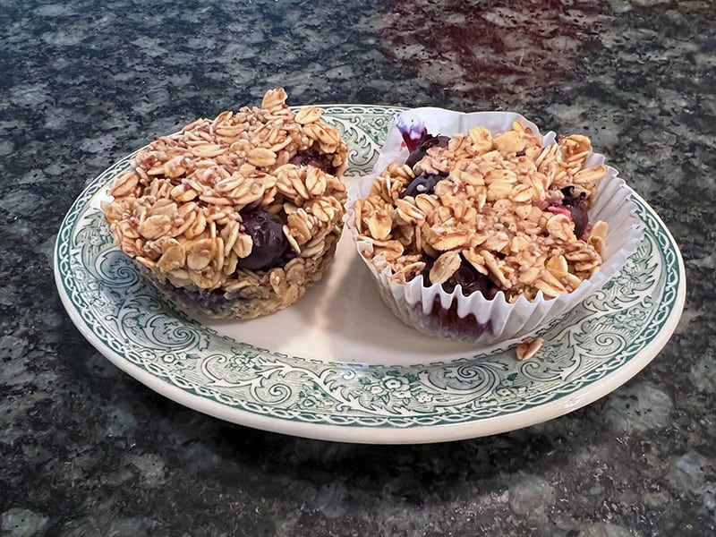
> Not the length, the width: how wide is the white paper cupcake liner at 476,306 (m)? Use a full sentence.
The white paper cupcake liner at 476,306 is roughly 0.073 m across.
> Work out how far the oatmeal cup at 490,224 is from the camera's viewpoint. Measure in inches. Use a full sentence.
The oatmeal cup at 490,224 is at a depth of 11.3 in.
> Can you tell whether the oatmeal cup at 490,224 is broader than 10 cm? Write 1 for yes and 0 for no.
0
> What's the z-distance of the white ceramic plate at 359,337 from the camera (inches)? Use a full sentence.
From the lens, the white ceramic plate at 359,337 is about 11.7 in away.
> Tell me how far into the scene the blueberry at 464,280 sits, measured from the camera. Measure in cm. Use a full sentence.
The blueberry at 464,280 has a depth from the camera of 27.9 cm.
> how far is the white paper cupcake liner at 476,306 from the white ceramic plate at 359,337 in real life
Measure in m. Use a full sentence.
The Euclidean distance from the white ceramic plate at 359,337 to the white paper cupcake liner at 476,306 measures 0.037 m.
